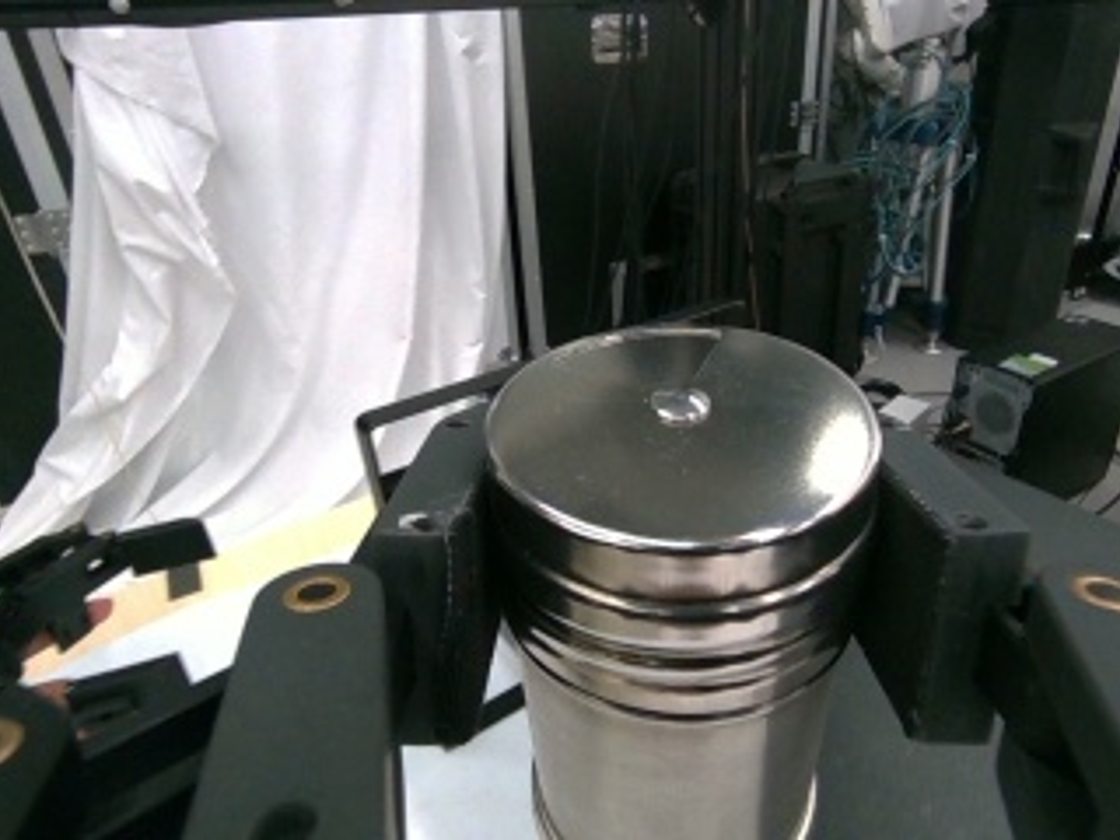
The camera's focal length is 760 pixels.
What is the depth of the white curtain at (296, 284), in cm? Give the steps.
Real size ≈ 88.3 cm
Opposite edges: (71, 291), (504, 278)
Size in the image = √((504 - 71)² + (291 - 278)²) = 433 px
Distance = focal length · real size / size in the image = 760 · 88.3 / 433 = 155.0 cm
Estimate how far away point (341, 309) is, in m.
1.658
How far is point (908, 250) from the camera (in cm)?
220.0
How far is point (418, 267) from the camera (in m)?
1.706
